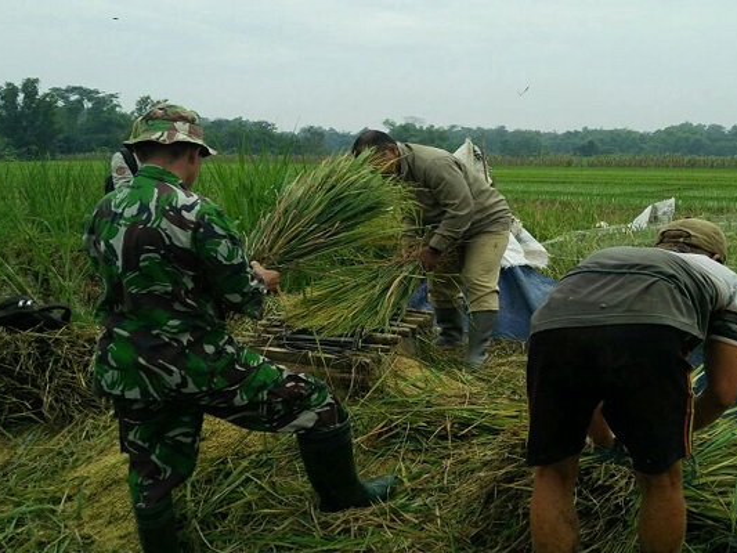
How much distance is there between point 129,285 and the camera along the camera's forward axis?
7.23ft

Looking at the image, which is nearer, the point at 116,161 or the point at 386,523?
the point at 386,523

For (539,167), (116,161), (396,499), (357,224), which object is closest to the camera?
(396,499)

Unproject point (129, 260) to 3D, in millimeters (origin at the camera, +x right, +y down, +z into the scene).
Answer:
(-686, -46, 2177)

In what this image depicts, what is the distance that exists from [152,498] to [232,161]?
3695 mm

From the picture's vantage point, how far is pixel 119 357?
2.24 metres

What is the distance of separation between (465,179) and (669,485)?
2655 mm

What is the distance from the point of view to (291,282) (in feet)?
12.0

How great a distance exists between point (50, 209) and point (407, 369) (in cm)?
348

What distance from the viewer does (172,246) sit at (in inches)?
85.5

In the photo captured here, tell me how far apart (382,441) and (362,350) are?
1.86 feet

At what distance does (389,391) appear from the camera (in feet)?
11.1

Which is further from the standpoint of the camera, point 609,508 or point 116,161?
point 116,161

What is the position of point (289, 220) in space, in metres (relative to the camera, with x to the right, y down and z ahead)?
(-0.35, -0.25, 3.36)

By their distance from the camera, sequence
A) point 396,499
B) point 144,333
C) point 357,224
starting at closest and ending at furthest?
point 144,333
point 396,499
point 357,224

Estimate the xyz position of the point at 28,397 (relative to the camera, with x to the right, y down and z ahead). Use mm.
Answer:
(-1641, 584, 3640)

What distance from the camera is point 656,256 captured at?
7.04 feet

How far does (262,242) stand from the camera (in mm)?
3225

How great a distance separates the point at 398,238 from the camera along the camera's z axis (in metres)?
3.98

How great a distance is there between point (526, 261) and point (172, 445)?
3638mm

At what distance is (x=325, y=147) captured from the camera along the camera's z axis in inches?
176

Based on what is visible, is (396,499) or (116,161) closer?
(396,499)

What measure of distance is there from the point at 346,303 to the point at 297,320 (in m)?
0.25
